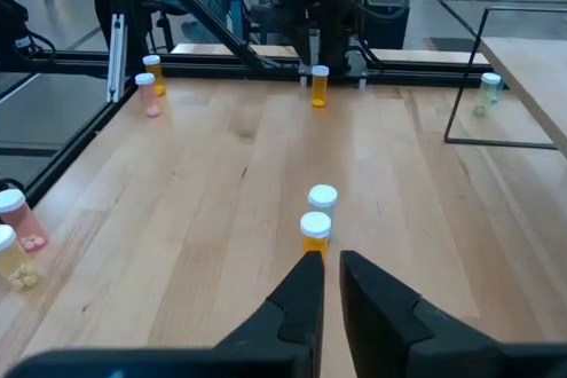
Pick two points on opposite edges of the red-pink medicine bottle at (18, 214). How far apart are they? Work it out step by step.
Physical size ≈ 6.6 cm
Opposite edges: (0, 192), (44, 246)
Size in pixels = √((44 − 0)² + (246 − 192)²) = 70 px
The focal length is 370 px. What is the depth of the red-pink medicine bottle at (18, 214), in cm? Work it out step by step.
Depth = focal length × physical size / size in pixels = 370 × 6.6 / 70 = 34.9 cm
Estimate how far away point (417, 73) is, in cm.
68.6
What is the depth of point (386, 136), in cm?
54.9
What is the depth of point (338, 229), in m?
0.399
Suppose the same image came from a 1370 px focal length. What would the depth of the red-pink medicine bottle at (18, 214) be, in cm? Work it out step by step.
Depth = focal length × physical size / size in pixels = 1370 × 6.6 / 70 = 129.2 cm
